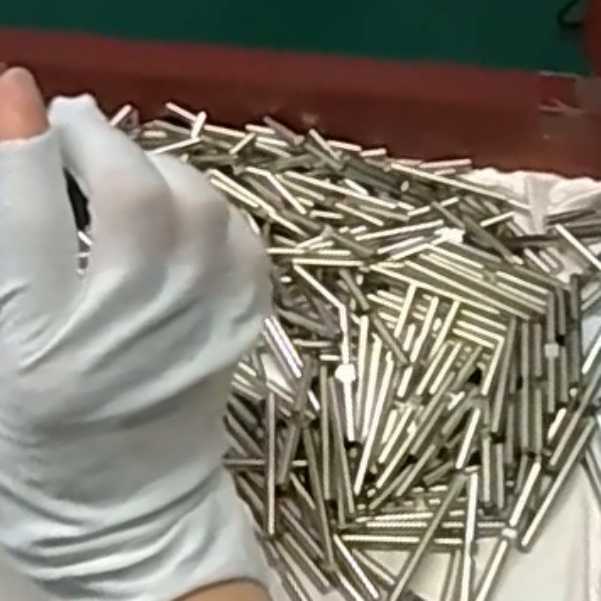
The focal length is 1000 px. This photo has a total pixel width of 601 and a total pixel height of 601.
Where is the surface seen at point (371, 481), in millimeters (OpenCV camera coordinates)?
(25, 64, 356)

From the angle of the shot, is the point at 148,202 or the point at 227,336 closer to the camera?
the point at 148,202

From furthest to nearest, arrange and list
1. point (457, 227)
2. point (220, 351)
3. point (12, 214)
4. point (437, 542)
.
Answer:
point (457, 227) > point (437, 542) > point (220, 351) > point (12, 214)

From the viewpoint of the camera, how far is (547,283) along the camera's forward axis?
40.4 cm

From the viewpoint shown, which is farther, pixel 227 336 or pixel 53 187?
pixel 227 336

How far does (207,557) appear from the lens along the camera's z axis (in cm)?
27.5

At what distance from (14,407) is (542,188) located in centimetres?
28.5

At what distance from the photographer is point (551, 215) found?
0.438 meters

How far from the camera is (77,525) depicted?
0.855ft

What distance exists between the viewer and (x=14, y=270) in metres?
0.236

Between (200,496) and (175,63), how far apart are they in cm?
23.7

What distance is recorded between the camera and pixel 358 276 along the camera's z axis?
1.324ft

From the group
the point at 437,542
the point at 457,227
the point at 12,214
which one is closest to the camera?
the point at 12,214

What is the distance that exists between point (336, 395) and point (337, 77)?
0.154 meters

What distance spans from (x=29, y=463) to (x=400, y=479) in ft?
0.482

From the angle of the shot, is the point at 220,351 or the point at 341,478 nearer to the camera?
the point at 220,351

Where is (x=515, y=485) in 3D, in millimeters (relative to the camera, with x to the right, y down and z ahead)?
(76, 65, 353)

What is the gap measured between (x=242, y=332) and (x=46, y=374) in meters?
0.057

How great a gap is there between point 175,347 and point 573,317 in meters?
0.193

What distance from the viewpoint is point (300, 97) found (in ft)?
1.484

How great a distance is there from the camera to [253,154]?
17.76 inches

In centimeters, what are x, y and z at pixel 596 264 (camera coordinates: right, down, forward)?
(12.4, -1.5, 41.7)

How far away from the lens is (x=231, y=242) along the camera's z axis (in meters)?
0.272
